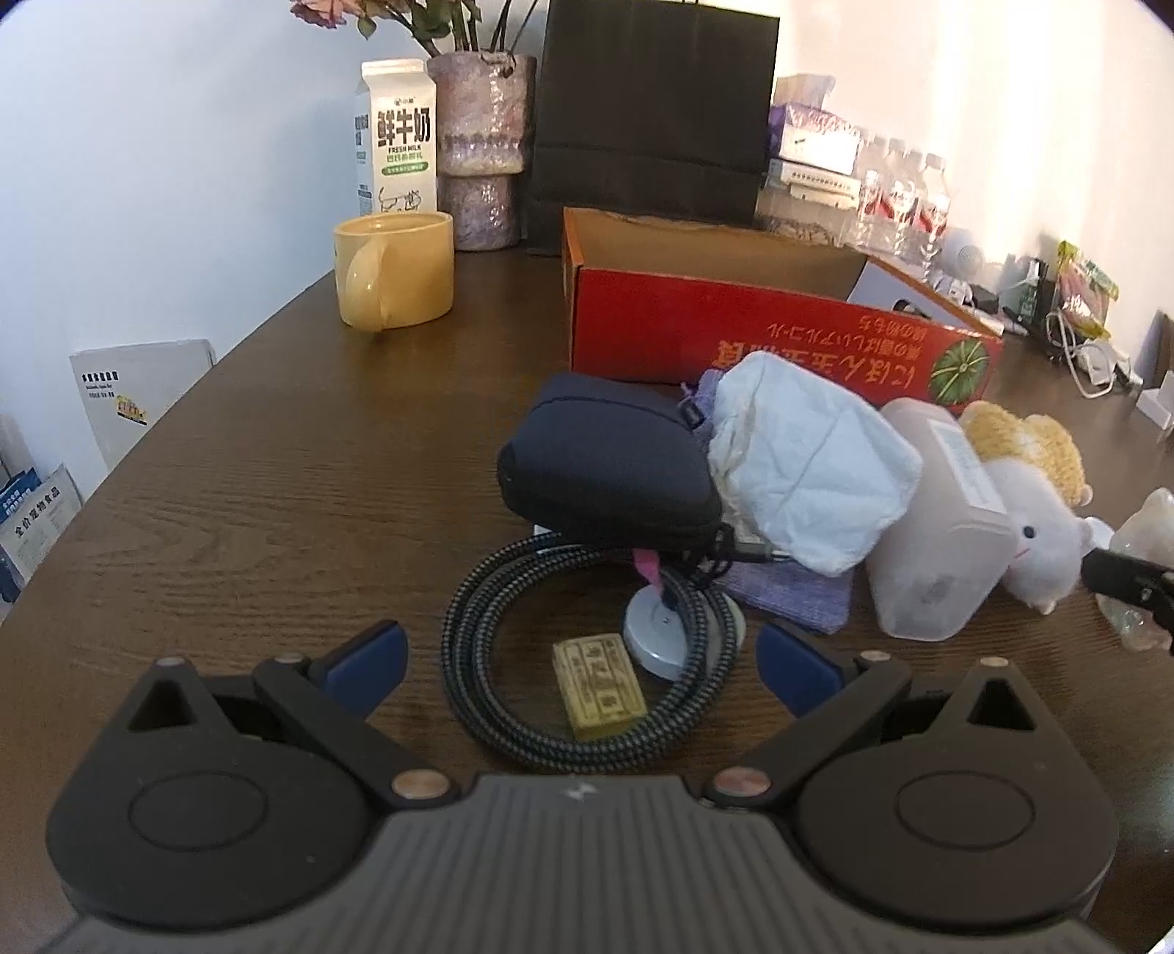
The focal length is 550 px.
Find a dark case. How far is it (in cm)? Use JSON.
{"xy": [605, 465], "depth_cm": 16.1}
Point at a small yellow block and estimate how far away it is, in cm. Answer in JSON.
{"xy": [593, 667], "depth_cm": 16.0}
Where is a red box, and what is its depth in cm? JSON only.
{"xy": [666, 303], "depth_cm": 29.8}
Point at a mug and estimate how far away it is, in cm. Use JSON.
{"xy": [393, 260], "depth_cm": 35.0}
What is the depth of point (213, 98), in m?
0.506
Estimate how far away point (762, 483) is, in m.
0.216
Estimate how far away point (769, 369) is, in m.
0.238
